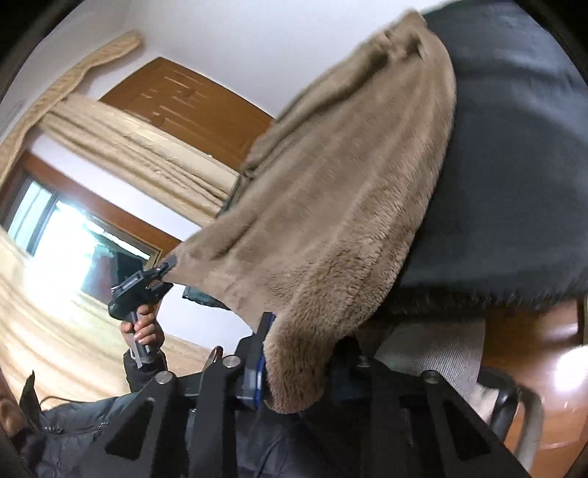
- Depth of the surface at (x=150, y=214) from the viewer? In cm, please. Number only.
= 111.4
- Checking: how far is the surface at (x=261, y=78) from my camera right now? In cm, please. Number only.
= 148.5
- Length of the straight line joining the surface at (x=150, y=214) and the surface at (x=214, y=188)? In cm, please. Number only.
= 42.5
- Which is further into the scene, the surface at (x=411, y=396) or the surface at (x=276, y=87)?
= surface at (x=276, y=87)
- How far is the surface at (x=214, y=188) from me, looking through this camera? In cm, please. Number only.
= 124.2
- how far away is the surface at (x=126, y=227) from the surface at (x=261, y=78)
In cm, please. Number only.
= 159.7
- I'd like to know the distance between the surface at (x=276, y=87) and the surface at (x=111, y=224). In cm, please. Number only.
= 166.8
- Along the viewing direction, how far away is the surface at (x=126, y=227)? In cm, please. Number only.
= 102.7
